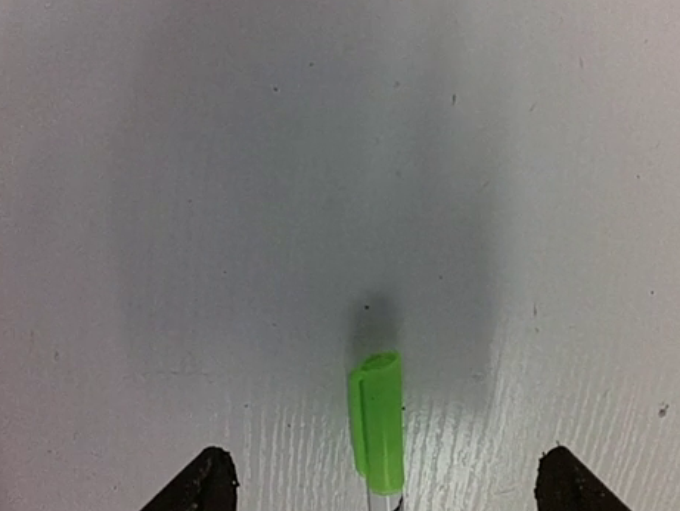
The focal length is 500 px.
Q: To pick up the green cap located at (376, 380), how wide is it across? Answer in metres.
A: About 0.014 metres.
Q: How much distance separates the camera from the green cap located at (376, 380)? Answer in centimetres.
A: Somewhere near 13.1 centimetres.
